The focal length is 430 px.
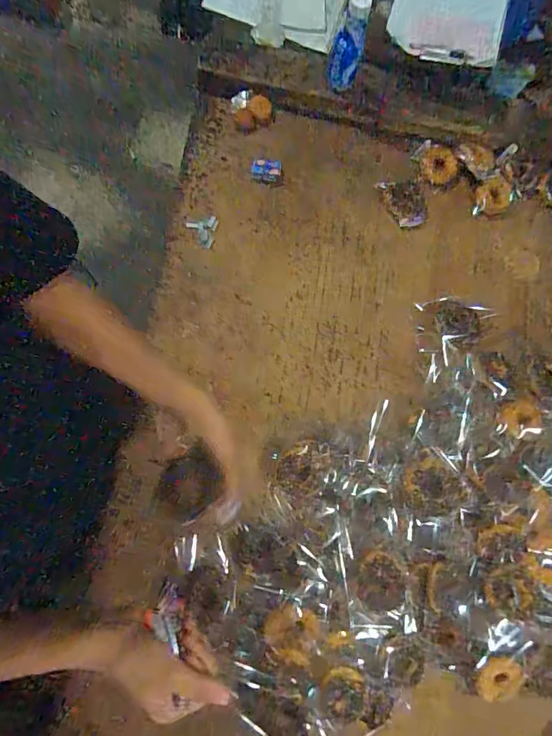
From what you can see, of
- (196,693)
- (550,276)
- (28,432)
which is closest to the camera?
(196,693)

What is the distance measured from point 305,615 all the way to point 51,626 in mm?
436

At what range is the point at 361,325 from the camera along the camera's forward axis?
2.939ft

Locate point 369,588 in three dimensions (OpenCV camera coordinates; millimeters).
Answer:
(162, 379, 744)

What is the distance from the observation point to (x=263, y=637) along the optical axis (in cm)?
69.3

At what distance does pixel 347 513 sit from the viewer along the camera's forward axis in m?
0.776

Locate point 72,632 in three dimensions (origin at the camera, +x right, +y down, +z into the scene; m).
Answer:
(-0.197, 0.256, 0.418)

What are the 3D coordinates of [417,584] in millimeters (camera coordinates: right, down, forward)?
(249, 381, 761)

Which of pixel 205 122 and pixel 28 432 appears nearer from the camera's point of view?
pixel 28 432

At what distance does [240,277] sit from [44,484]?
0.564m

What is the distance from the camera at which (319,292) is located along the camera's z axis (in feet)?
2.997

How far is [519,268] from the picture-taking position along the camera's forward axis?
949 mm

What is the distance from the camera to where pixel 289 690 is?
67.9 centimetres

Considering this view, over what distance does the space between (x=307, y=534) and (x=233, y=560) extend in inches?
5.38

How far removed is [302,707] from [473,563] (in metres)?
0.378

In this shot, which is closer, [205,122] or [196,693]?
[196,693]

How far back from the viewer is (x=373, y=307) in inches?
35.85

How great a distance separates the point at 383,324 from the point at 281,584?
532mm

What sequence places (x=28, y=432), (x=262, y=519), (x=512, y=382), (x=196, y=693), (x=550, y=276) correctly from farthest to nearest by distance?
(x=550, y=276) → (x=512, y=382) → (x=262, y=519) → (x=28, y=432) → (x=196, y=693)

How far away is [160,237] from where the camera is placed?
34.62 inches

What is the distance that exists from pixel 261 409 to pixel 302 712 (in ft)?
1.624

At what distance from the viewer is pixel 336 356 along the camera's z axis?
0.877 m

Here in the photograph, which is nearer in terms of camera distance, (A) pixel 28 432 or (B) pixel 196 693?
(B) pixel 196 693
